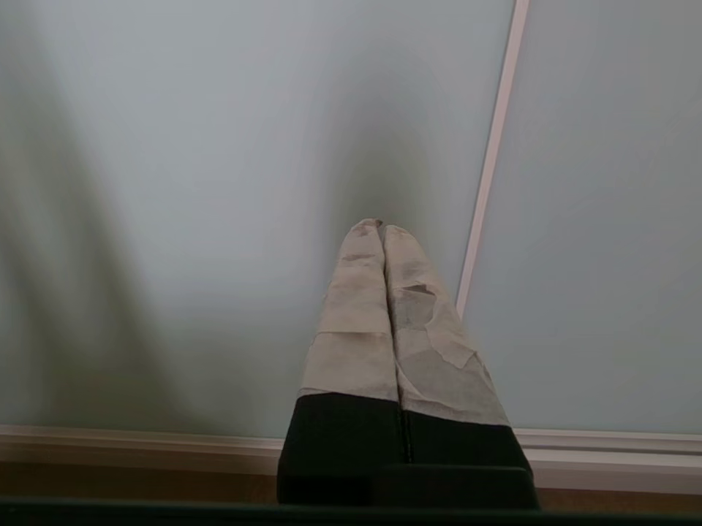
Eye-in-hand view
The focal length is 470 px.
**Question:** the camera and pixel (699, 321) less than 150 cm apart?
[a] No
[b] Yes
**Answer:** b

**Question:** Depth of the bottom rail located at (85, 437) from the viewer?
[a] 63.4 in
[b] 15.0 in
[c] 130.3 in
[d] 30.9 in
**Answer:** d

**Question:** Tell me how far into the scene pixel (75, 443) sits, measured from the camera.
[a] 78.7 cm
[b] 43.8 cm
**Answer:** a

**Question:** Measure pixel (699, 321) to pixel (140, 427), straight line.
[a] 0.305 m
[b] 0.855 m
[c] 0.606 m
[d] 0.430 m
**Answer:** b

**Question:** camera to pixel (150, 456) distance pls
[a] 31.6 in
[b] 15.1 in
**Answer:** a

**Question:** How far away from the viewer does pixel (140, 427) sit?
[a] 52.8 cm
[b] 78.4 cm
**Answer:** b

